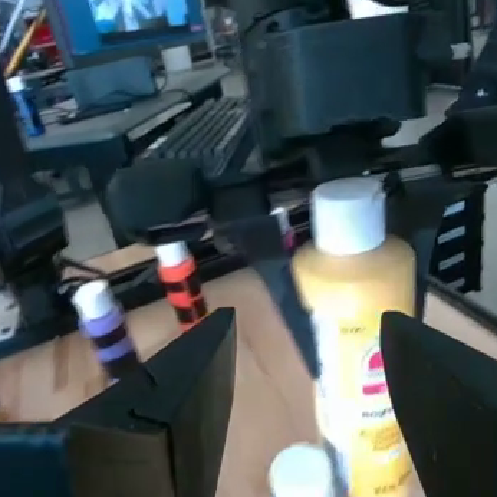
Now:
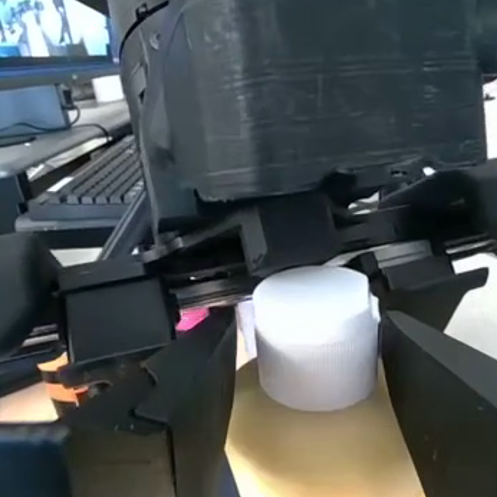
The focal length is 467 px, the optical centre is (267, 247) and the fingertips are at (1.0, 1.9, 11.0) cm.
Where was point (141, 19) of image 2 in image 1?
[256, 21]
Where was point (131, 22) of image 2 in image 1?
[249, 23]
